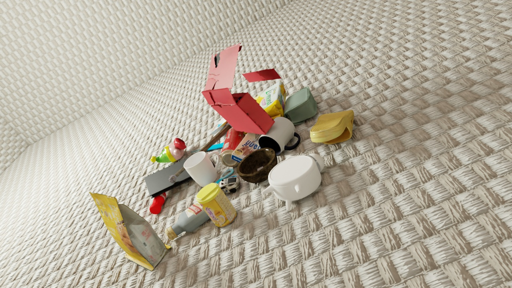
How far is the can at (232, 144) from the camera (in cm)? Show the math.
Opposite edges: (235, 130), (227, 166)
Physical size ≈ 12.6 cm
Size in the image = √((235 − 227)² + (166 − 130)²) = 37 px
Focal length ≈ 370 px
Distance = focal length × physical size / size in the image = 370 × 12.6 / 37 = 126.0 cm
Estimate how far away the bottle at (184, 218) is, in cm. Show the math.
Opposite edges: (167, 236), (203, 209)
Physical size ≈ 12.5 cm
Size in the image = √((203 − 167)² + (236 − 209)²) = 45 px
Distance = focal length × physical size / size in the image = 370 × 12.5 / 45 = 102.8 cm
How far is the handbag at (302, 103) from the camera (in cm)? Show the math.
Opposite edges: (284, 114), (314, 98)
Physical size ≈ 11.4 cm
Size in the image = √((314 − 284)² + (114 − 98)²) = 34 px
Distance = focal length × physical size / size in the image = 370 × 11.4 / 34 = 124.1 cm
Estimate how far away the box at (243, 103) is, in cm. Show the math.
Opposite edges: (239, 44), (239, 131)
Physical size ≈ 26.4 cm
Size in the image = 131 − 44 = 87 px
Distance = focal length × physical size / size in the image = 370 × 26.4 / 87 = 112.3 cm
